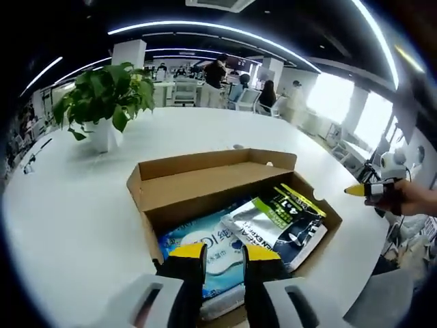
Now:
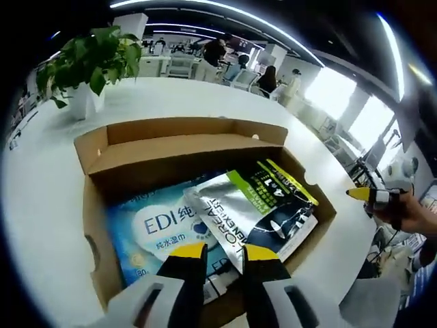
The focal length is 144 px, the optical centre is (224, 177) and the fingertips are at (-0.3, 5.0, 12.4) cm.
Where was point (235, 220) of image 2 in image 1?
[263, 236]
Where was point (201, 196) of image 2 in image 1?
[234, 221]
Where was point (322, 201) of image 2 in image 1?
[329, 213]
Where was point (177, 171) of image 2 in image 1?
[213, 202]
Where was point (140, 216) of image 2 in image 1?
[186, 240]
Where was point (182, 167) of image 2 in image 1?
[216, 199]
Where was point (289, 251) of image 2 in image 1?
[304, 255]
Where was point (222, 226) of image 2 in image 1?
[253, 242]
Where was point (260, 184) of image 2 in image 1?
[278, 206]
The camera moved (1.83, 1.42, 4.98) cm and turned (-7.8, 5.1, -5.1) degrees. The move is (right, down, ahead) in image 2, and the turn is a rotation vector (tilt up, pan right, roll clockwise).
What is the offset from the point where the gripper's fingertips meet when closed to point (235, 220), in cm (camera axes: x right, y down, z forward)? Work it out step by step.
Same point in image 1: (263, 236)
Lens distortion: small
Corrected for the turn = (263, 236) rotated by (7.8, -5.1, 5.1) degrees = (244, 216)
Shift in x = 244 - 235 = 9 px, too small to triangulate
Depth by eye: about 14.5 cm
Right of the camera = (x - centre x) * depth / focal length = (235 - 224) * 14.5 / 144 = 1.1 cm
Down from the camera = (y - centre y) * depth / focal length = (220 - 177) * 14.5 / 144 = 4.3 cm
From the fingertips = (right, down, depth) - fingertips = (1.1, 4.3, 14.5) - (-0.3, 5.0, 12.4) = (1.4, -0.7, 2.1) cm
Between the fingers? no
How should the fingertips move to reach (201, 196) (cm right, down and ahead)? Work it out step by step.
Same point in image 1: (234, 221)
Lens distortion: too large to triangulate
Depth by eye: about 16.0 cm
Right of the camera = (x - centre x) * depth / focal length = (201 - 224) * 16.0 / 144 = -2.6 cm
Down from the camera = (y - centre y) * depth / focal length = (196 - 177) * 16.0 / 144 = 2.1 cm
From the fingertips = (right, down, depth) - fingertips = (-2.6, 2.1, 16.0) - (-0.3, 5.0, 12.4) = (-2.3, -2.9, 3.6) cm
Between the fingers? no
